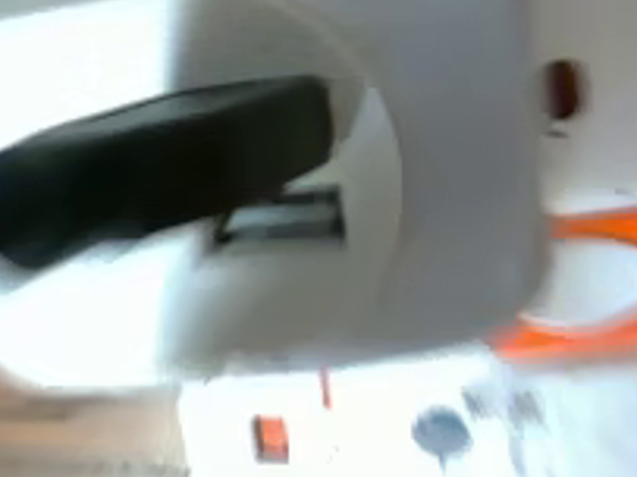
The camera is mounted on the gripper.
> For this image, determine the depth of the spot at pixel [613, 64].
About 12.2 cm
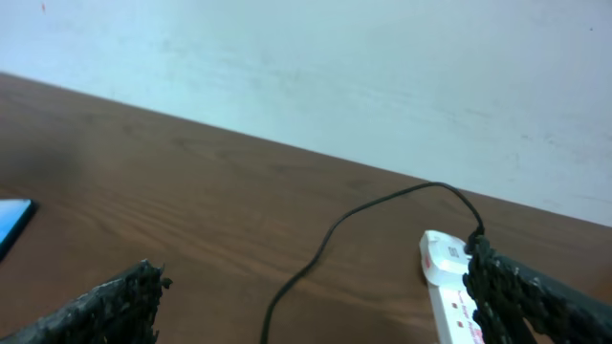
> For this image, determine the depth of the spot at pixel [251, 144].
About 61.6 cm
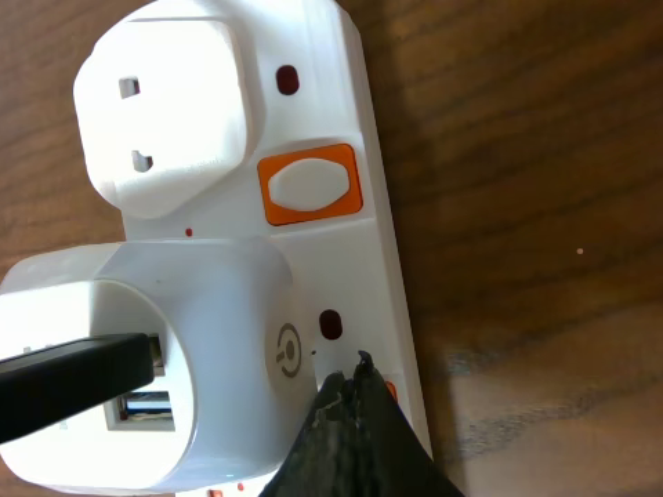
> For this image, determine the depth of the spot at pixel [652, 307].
About 9.9 cm
